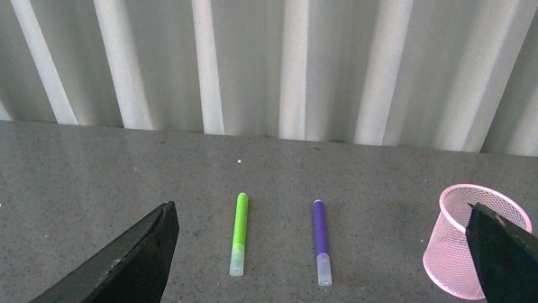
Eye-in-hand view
Give the horizontal offset in the image from the fingertips to the green marker at column 239, row 238. Measure in cm. Leave out the unit. Count right as positive.
Answer:
-6.8
To point my fingers straight at the green marker at column 239, row 238, up or down in my image?
Answer:
down
Determine if the end effector, advanced 10 cm along its pointing direction, would still be short of the green marker at column 239, row 238.
Answer:
yes
